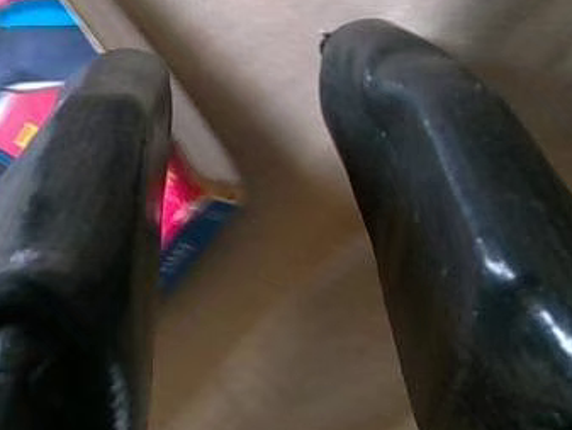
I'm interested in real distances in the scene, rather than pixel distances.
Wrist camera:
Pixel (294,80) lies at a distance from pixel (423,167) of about 0.054 m.
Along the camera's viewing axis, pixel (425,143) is 0.066 m out.
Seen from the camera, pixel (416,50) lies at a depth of 0.078 m.
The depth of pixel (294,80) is 0.115 m.
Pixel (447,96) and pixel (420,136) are 0.006 m apart.
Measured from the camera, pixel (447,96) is 0.069 m away.
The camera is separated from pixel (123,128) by 0.068 m.
